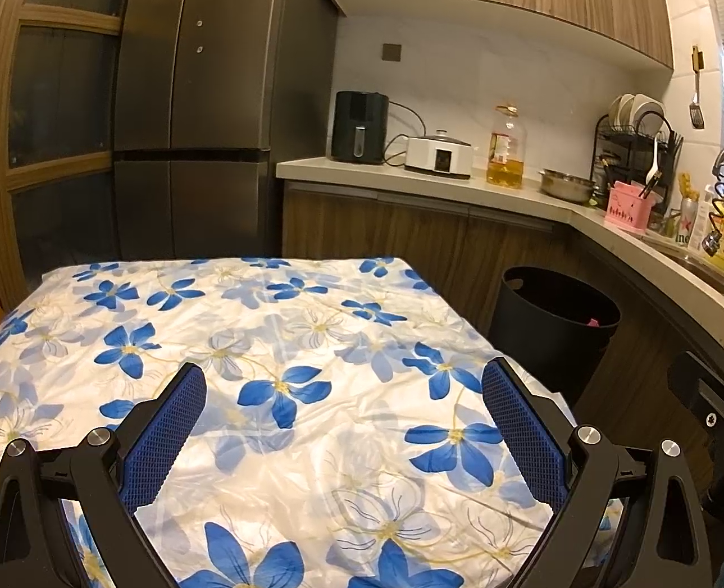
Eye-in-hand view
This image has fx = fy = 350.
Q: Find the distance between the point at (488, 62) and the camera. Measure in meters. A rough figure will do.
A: 1.21 m or so.
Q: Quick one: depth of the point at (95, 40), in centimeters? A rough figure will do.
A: I'd say 73 cm.
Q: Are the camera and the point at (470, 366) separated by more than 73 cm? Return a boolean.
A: false
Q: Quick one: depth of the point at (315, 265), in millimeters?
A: The camera is 692 mm from the point at (315, 265).
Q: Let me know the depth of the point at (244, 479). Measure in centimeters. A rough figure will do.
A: That's 24 cm.
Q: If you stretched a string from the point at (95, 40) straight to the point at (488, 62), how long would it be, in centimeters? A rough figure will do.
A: Around 169 cm, point to point.
